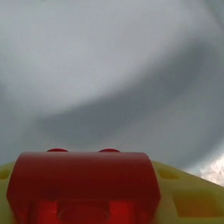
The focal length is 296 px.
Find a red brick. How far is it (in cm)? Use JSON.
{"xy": [81, 194], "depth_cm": 5.7}
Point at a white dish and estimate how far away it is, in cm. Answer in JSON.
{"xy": [64, 5], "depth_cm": 19.8}
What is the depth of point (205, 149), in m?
0.135
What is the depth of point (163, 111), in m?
0.197
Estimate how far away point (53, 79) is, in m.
0.214
